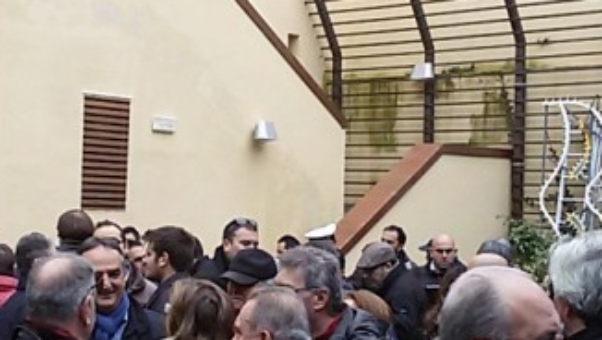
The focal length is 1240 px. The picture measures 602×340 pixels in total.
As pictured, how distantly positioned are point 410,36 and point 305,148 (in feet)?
13.9

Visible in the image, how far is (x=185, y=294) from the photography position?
4.07m

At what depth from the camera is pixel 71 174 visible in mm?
10600

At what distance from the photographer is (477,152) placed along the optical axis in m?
14.9

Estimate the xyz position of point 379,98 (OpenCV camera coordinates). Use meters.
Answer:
(1.05, -0.95, 16.88)

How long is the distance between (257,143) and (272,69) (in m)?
0.78

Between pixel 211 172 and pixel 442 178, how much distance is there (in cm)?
324

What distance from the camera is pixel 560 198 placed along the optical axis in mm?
14087

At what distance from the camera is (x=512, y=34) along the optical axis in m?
15.9

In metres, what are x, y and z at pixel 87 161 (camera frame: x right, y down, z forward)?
(-1.87, -0.07, 10.79)

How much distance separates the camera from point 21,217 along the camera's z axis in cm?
1017

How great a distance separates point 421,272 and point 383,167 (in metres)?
8.76

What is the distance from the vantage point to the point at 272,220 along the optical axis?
1272 centimetres

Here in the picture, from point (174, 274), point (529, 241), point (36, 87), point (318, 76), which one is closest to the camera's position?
point (174, 274)

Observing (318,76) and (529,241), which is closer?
(529,241)

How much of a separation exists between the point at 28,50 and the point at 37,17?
1.02ft

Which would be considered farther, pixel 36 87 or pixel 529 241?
pixel 529 241

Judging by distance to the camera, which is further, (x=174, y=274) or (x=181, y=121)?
(x=181, y=121)

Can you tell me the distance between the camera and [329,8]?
689 inches

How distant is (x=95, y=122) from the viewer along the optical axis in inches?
426

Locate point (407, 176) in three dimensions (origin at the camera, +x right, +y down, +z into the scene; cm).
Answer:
(112, 7, 1338)

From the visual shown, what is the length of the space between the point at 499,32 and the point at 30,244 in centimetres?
1098

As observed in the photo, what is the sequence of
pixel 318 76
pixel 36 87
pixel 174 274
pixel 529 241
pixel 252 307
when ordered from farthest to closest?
1. pixel 318 76
2. pixel 529 241
3. pixel 36 87
4. pixel 174 274
5. pixel 252 307
